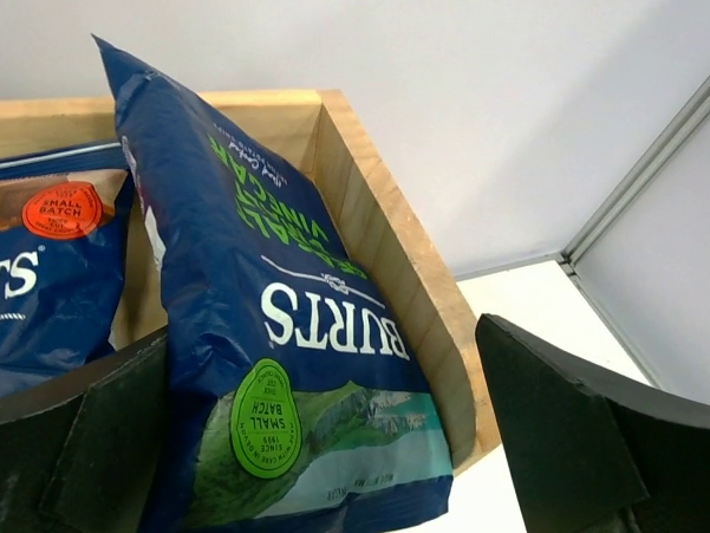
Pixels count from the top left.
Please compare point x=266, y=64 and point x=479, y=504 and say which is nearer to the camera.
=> Point x=266, y=64 is closer to the camera.
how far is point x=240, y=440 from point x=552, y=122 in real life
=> 61.4 centimetres
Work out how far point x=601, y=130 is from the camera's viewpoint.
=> I'd estimate 66.2 centimetres.
